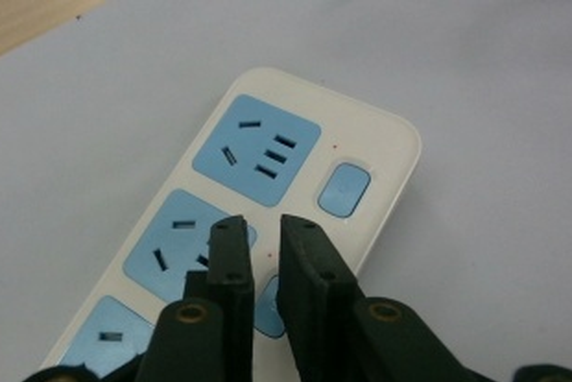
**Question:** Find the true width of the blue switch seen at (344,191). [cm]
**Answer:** 1.0 centimeters

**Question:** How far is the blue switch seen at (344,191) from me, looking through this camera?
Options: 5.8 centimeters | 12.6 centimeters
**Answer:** 12.6 centimeters

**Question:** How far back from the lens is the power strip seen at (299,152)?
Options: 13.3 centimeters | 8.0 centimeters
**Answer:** 13.3 centimeters

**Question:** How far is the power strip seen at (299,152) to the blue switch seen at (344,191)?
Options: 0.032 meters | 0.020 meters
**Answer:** 0.020 meters

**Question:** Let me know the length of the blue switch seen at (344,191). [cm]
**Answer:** 1.7 centimeters

